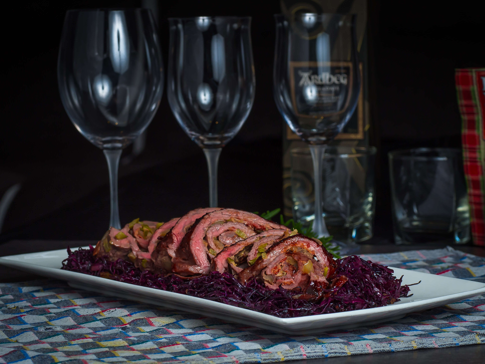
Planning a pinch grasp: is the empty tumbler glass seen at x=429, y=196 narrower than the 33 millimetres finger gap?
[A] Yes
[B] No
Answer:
B
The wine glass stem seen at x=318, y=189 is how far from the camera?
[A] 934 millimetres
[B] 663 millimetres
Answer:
A
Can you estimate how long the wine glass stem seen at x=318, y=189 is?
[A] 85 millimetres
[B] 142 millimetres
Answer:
A
